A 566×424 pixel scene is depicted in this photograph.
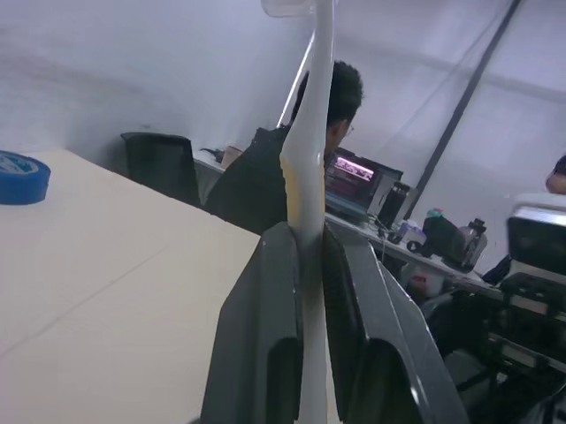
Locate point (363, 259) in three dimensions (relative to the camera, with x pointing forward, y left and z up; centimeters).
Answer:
(7.4, -1.7, -1.0)

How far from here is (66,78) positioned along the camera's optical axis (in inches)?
30.91

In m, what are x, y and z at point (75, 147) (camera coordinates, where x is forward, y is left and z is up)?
(0.875, 0.525, 0.169)

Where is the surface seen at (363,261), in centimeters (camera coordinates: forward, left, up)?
(7.3, -1.7, -1.0)

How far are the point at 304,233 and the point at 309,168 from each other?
17mm

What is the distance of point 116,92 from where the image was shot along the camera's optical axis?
2.978 ft

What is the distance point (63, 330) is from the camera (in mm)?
347

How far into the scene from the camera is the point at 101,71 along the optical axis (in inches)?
33.25

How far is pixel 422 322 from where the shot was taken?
2.51 inches

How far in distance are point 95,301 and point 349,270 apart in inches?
16.34

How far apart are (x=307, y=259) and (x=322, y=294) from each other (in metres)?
0.01

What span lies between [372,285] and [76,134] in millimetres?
981

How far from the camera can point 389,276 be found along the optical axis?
0.235ft

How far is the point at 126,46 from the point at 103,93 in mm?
132

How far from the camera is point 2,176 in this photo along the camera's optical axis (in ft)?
1.76

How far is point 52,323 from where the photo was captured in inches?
13.80

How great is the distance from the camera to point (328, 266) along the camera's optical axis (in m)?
0.08
